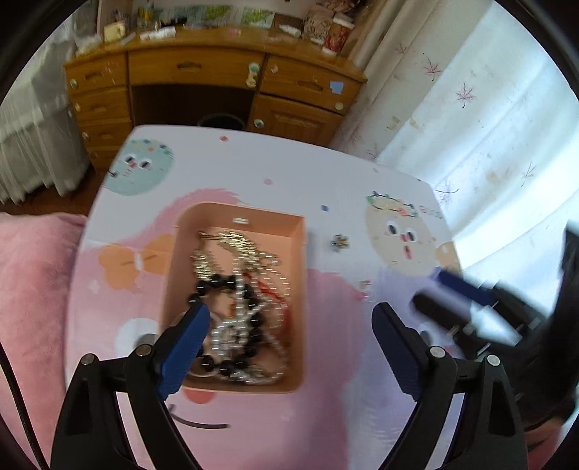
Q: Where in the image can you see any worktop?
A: (326, 170)
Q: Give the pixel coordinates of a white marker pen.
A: No white marker pen visible.
